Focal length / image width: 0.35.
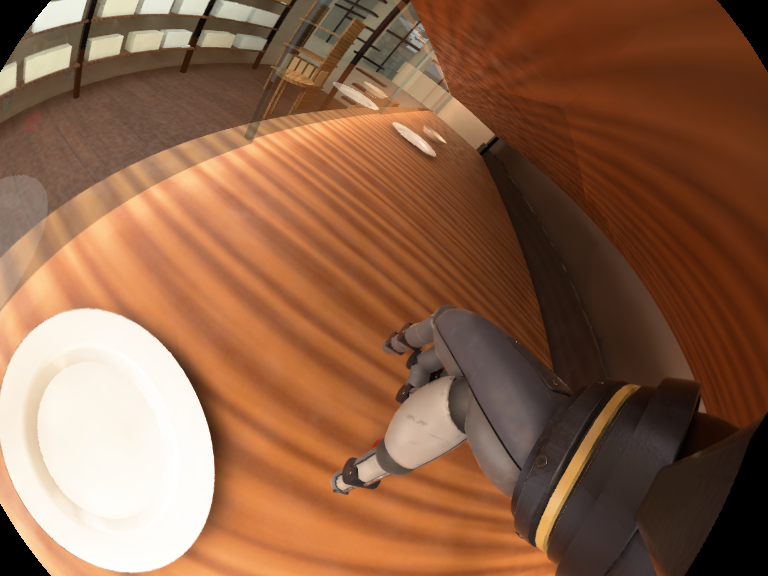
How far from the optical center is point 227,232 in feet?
0.944

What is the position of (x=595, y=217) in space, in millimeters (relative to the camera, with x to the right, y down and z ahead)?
(727, -242, 687)

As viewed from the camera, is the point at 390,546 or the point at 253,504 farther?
the point at 390,546

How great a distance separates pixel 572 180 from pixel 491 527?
2.942 feet

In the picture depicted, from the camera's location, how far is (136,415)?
130mm

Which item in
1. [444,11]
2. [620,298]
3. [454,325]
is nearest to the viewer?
[454,325]

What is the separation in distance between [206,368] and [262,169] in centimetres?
33.8

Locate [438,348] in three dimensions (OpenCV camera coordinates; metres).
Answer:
(0.025, 0.028, 0.119)

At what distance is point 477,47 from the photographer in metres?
0.306

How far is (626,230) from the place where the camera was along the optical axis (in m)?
0.388

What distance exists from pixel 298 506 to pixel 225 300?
21.7 centimetres

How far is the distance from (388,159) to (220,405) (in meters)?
0.783

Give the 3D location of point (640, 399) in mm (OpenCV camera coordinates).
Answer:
(62, 27, 39)

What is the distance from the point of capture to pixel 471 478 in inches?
11.80

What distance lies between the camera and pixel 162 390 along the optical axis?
0.490ft

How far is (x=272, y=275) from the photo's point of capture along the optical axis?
0.300 meters

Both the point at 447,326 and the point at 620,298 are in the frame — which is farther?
the point at 620,298

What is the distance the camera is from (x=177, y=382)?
0.160 m

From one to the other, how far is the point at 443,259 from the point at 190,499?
0.600 m

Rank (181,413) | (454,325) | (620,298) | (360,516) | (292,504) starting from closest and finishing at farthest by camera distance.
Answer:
(454,325) < (181,413) < (292,504) < (360,516) < (620,298)

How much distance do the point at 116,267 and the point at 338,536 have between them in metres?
0.347

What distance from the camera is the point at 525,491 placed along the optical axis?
0.152ft

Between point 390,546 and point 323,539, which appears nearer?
point 323,539
